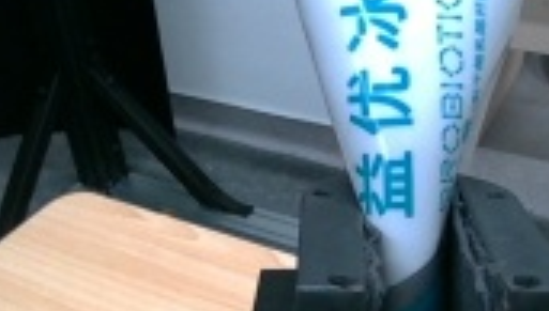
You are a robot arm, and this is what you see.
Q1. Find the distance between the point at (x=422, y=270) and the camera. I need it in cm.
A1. 9.0 centimeters

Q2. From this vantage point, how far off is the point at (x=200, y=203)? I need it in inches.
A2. 59.3 inches

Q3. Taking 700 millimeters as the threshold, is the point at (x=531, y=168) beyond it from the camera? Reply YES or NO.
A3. YES

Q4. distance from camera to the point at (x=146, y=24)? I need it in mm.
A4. 1444 millimeters

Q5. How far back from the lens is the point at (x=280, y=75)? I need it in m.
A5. 1.513 meters

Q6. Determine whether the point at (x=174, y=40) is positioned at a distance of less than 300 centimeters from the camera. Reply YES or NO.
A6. YES

